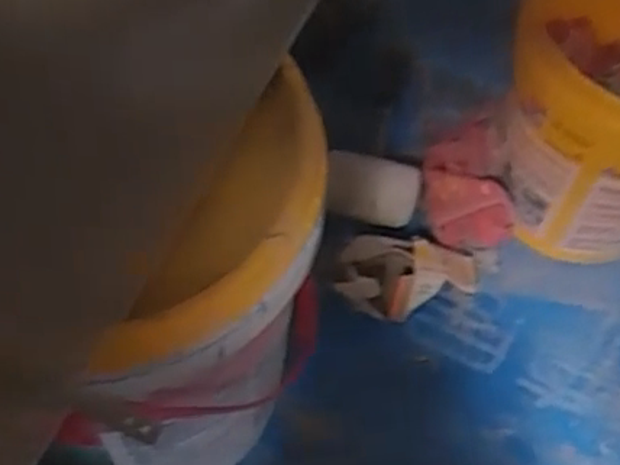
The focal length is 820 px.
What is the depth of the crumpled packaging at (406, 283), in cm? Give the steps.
Opposite edges: (332, 275), (477, 284)
Physical size ≈ 15.4 cm
Apparent size = √((477 − 332)² + (284 − 275)²) = 145 px
Depth = focal length × physical size / apparent size = 820 × 15.4 / 145 = 87.1 cm
